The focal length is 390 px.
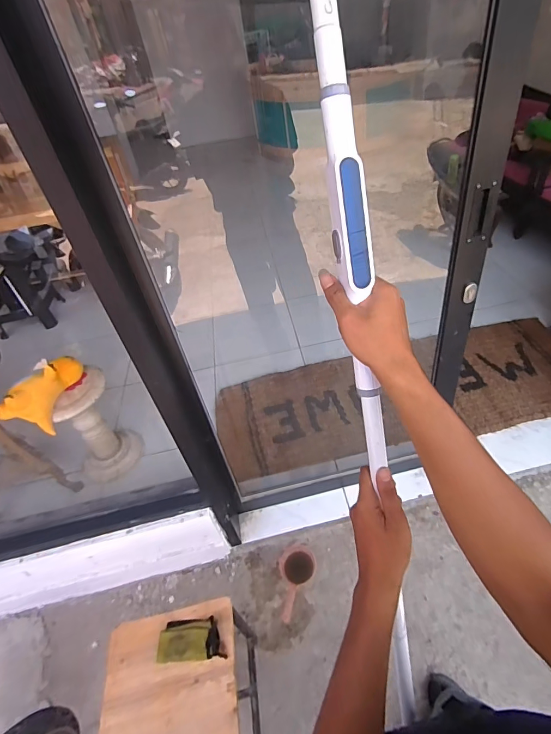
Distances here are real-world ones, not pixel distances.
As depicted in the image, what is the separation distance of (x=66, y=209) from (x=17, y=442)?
4.240 feet

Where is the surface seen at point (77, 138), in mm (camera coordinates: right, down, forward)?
(-341, -400, 652)

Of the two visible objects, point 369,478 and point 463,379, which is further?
point 463,379

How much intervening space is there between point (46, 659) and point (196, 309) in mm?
1755

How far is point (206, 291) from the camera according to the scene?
9.154 feet

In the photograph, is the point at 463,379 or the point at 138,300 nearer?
the point at 138,300

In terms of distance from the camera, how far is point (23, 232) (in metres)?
1.636

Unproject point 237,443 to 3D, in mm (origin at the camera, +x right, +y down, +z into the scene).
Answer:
(-156, 314, 1750)

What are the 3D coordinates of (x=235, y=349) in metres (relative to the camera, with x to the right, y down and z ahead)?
(-0.209, -0.113, 2.089)

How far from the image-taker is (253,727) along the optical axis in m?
1.173

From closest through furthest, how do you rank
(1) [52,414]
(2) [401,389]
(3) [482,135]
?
1. (2) [401,389]
2. (3) [482,135]
3. (1) [52,414]

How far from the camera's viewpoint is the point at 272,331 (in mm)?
2106

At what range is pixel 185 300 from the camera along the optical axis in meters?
2.733

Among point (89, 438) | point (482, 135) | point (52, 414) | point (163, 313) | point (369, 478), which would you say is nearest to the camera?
point (369, 478)

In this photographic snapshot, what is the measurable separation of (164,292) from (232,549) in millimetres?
1664

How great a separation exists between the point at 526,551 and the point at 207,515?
42.81 inches

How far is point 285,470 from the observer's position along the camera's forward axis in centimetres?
168.0

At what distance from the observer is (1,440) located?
1575 mm

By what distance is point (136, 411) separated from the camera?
197.9 cm

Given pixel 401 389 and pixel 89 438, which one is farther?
pixel 89 438

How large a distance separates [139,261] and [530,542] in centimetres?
80.0

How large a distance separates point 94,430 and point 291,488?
0.851 meters

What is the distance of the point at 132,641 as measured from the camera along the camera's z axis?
102.6 cm
